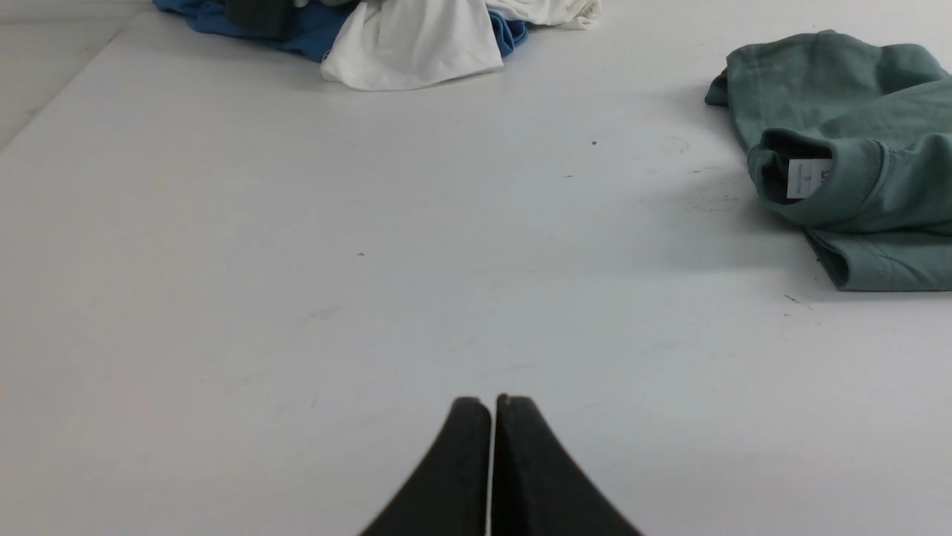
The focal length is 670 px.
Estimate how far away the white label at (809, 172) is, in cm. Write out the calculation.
Real size ≈ 1.9 cm
Edge pixels: (808, 197), (810, 158)
Size in pixels = √((810 − 808)² + (197 − 158)²) = 39 px
Distance = focal length × real size / size in pixels = 670 × 1.9 / 39 = 32.6 cm
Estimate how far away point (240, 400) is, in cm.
29.3
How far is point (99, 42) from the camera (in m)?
0.627
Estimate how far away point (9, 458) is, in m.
0.271
